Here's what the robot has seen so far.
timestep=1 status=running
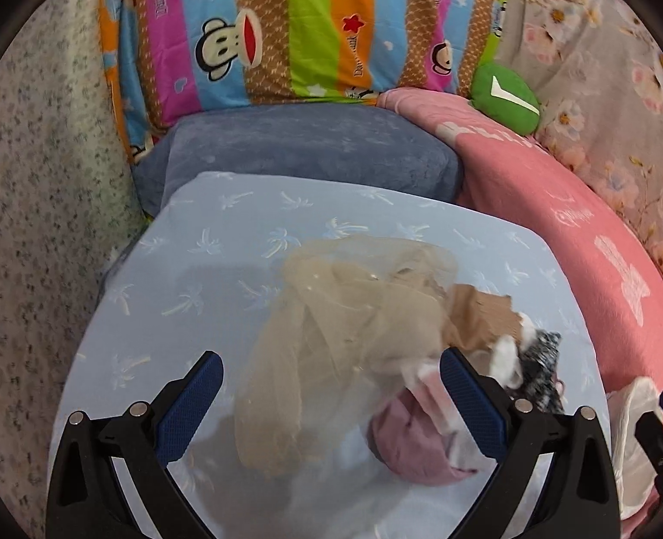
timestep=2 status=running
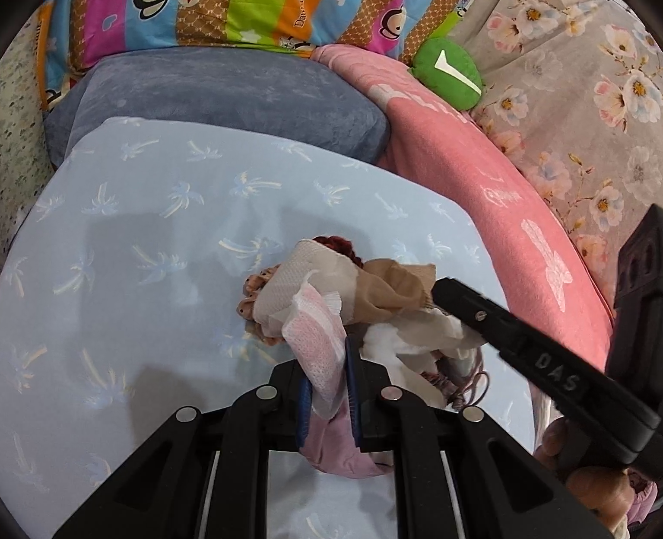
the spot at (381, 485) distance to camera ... 160 millimetres
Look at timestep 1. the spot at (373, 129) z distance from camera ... 635 millimetres
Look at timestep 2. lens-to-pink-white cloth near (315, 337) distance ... 91 millimetres
